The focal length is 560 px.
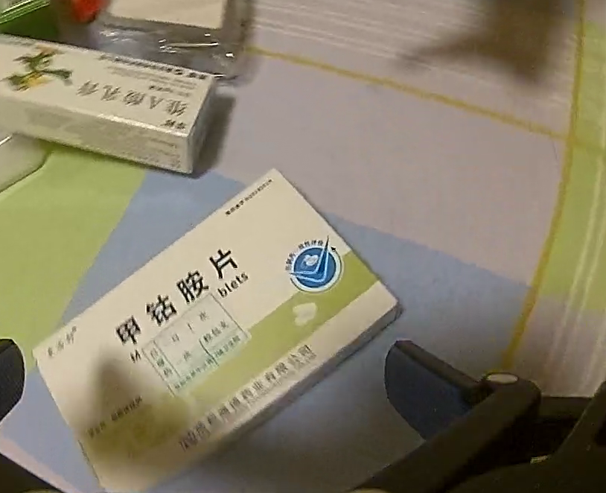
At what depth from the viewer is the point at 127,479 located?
200 mm

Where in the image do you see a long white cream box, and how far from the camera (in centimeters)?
[83, 106], 22.0 centimeters

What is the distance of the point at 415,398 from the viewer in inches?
4.81

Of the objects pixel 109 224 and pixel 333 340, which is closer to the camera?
pixel 333 340

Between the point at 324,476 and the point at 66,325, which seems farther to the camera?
the point at 66,325

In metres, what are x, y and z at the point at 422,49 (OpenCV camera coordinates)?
(0.063, -0.097, 0.264)

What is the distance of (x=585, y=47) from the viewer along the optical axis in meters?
0.257

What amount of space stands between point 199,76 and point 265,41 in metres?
0.056

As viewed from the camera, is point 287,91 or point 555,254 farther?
point 287,91

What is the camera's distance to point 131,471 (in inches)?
7.92

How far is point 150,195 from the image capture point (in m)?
0.250

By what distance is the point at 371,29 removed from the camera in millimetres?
271

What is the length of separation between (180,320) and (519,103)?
7.29 inches

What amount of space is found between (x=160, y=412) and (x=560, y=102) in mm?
230

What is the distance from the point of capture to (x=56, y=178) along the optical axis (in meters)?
0.260

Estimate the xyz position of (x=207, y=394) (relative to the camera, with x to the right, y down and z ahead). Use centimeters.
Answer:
(-3.6, 5.8, 20.8)

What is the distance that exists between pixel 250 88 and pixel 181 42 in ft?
0.151

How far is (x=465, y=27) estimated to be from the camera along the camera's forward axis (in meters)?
0.267
